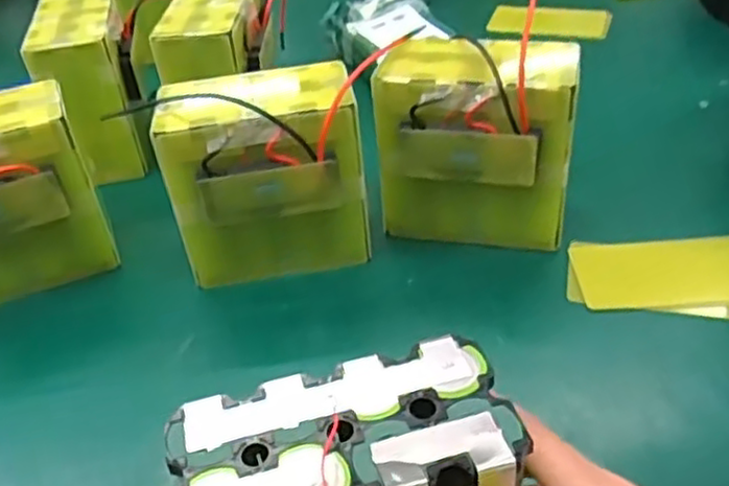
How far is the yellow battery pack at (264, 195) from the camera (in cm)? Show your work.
Edge pixels: (162, 179), (362, 149)
True span ≈ 15.5 cm
Span in pixels = sqrt((362 - 162)^2 + (179 - 149)^2) = 202 px
Focal length ≈ 730 px
Depth = focal length * true span / span in pixels = 730 * 15.5 / 202 = 56.0 cm
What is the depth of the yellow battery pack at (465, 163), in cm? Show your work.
Edge pixels: (486, 39), (486, 245)
True span ≈ 15.8 cm
Span in pixels = 245 - 39 = 206 px
Depth = focal length * true span / span in pixels = 730 * 15.8 / 206 = 56.0 cm
